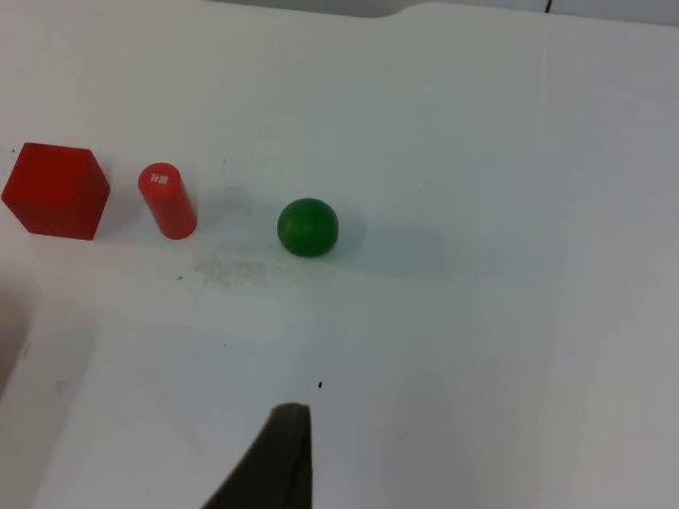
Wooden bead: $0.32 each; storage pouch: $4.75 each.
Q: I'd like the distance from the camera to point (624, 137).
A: About 54 centimeters.
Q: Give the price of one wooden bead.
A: One wooden bead costs $0.32.
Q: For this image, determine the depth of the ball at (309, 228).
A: About 45 centimeters.
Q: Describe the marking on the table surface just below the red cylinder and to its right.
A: There is a faint, brownish, irregular smudge on the pale surface.
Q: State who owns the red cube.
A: Can't tell from the photo.
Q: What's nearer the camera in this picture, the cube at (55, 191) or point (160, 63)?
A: The cube at (55, 191).
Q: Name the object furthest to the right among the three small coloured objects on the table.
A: It is a green ball.
